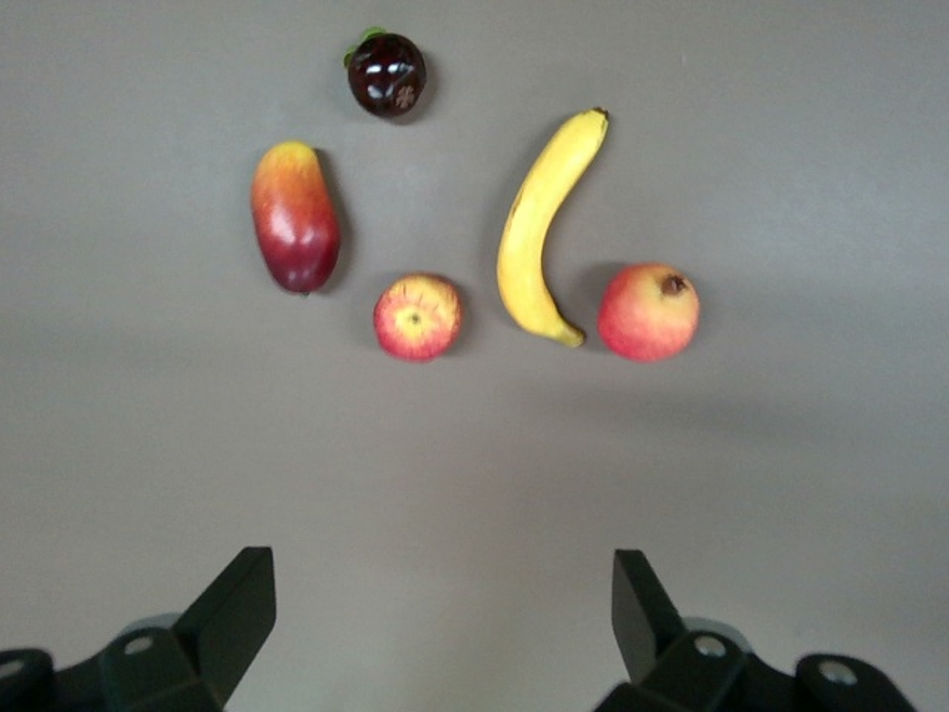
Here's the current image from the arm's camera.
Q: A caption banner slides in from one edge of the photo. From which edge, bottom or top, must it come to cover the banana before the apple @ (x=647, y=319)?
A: top
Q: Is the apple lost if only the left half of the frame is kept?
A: yes
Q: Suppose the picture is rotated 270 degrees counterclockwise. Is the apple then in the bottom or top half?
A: bottom
